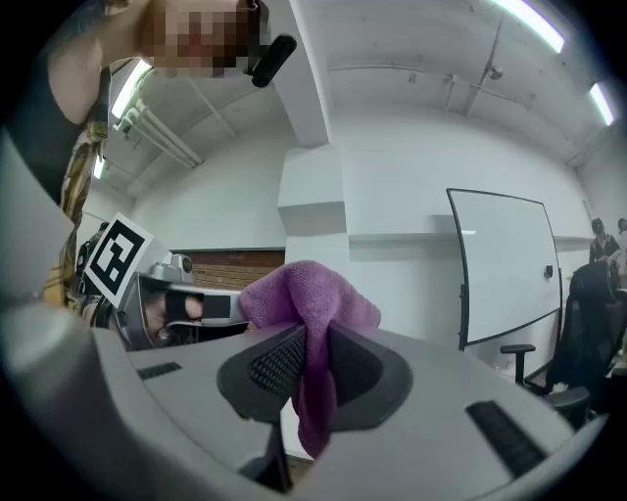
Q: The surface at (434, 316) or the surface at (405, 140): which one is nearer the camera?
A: The surface at (434, 316).
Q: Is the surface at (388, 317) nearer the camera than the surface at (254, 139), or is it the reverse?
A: The surface at (388, 317).
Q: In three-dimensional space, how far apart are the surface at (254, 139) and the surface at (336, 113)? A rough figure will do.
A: 100 cm.
